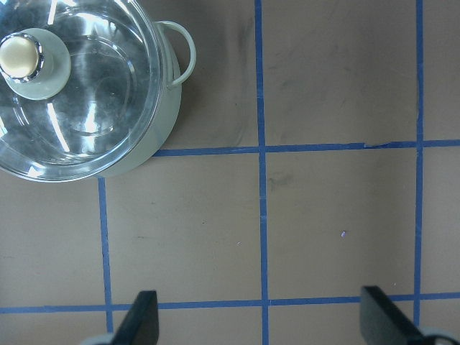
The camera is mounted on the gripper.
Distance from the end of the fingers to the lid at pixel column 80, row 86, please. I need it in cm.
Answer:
It measures 33 cm.
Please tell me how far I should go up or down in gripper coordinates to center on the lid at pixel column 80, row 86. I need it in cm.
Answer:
It's 14 cm up.
